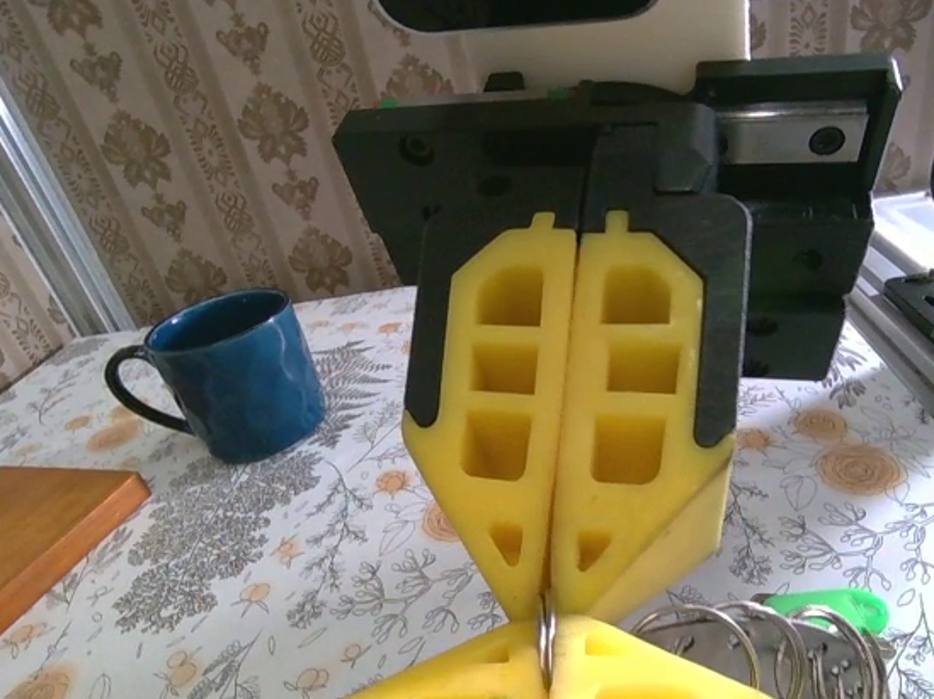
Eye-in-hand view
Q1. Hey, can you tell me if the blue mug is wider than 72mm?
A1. Yep.

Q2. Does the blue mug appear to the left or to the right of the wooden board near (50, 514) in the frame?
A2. Right.

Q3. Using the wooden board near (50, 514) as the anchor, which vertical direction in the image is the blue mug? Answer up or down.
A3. Up.

